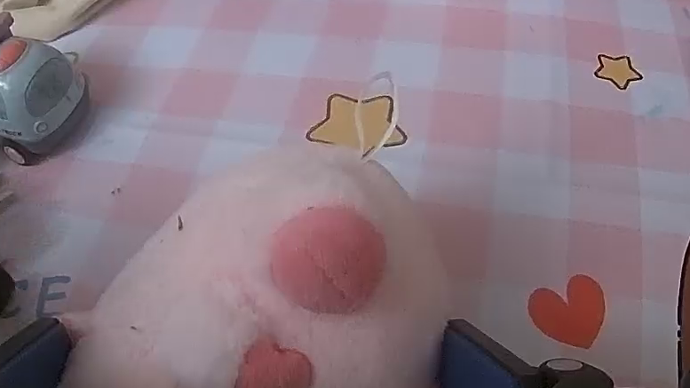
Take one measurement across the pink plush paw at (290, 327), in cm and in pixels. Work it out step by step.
Physical span ≈ 7.1 cm
Endpoints: (72, 357), (451, 306)
Apparent span = √((451 - 72)² + (357 - 306)²) = 382 px
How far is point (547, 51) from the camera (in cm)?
24.5
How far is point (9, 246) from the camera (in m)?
0.235
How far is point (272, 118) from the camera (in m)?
0.250
